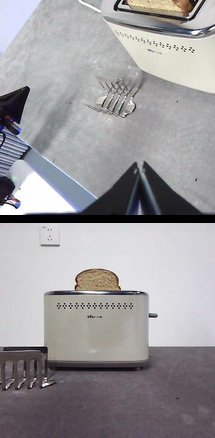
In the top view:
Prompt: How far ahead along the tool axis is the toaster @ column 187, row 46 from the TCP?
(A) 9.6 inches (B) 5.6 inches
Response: A

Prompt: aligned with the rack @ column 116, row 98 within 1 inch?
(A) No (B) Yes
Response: A

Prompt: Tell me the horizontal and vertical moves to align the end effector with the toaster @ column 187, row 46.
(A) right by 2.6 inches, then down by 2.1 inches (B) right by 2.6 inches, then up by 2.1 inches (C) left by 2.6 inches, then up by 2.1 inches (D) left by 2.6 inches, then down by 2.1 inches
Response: B

